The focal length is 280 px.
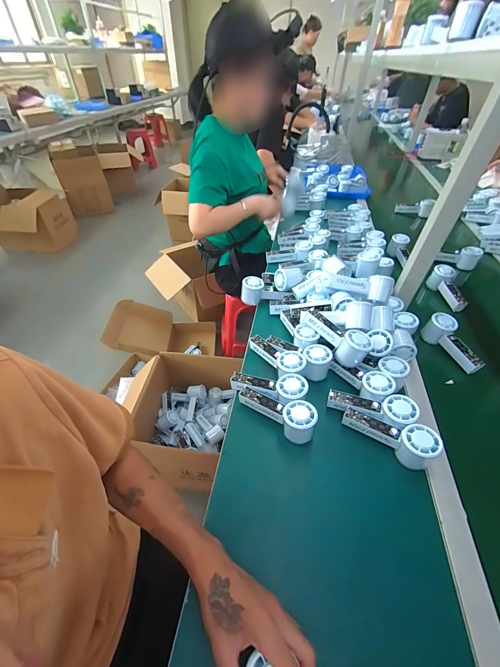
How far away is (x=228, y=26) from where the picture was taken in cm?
88.2

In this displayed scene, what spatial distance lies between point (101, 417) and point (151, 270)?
1.599 meters

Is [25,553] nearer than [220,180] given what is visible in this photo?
Yes

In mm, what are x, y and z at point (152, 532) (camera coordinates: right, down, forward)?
(-132, 272, 347)

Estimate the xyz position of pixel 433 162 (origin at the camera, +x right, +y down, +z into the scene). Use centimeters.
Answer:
(120.8, -110.7, 194.6)

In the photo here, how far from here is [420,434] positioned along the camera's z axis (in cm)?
43.4

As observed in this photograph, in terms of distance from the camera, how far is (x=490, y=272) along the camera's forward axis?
150.0 centimetres

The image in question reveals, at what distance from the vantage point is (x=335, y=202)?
1.419 metres

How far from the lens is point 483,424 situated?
0.850m

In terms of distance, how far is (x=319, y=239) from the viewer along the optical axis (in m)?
0.949

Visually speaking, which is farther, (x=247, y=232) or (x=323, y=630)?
(x=247, y=232)

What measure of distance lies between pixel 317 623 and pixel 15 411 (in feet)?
1.715

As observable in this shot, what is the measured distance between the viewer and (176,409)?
3.468 ft

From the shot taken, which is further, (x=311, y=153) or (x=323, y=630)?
(x=311, y=153)

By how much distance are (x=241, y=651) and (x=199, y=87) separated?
1347 millimetres

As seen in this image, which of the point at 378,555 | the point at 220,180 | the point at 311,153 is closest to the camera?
the point at 378,555

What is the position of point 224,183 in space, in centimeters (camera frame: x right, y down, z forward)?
(-8.2, -48.6, 96.1)

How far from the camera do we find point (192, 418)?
40.64 inches

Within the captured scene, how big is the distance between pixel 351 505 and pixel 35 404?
537 millimetres

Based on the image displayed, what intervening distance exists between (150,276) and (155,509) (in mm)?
1608

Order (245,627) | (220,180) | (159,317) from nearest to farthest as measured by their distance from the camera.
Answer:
(245,627), (220,180), (159,317)

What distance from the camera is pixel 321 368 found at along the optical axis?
22.96 inches

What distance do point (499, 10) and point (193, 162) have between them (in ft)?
2.556
